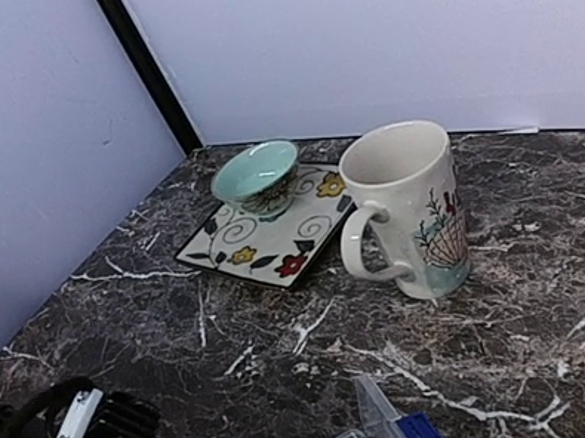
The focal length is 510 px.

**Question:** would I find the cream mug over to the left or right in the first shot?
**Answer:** right

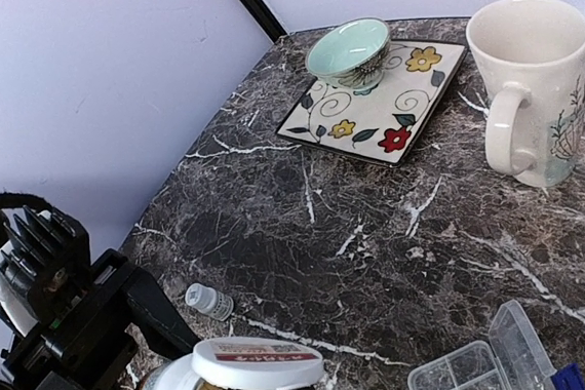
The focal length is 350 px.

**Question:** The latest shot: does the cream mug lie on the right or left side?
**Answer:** right

